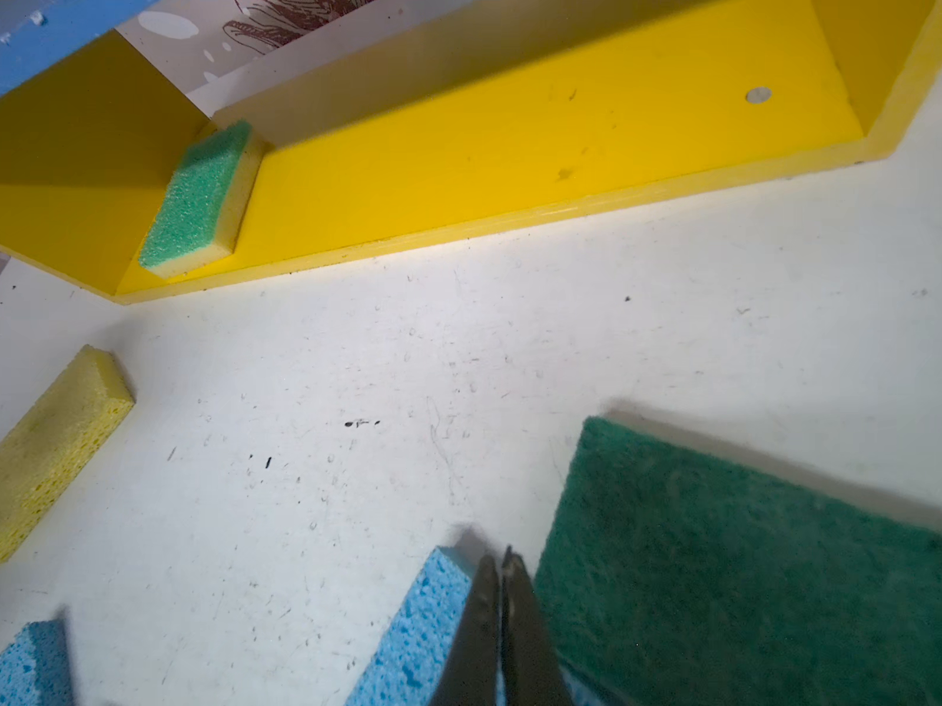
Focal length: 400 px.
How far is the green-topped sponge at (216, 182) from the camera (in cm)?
29.5
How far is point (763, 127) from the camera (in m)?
0.17
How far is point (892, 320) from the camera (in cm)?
13.7
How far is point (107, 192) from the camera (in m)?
0.32
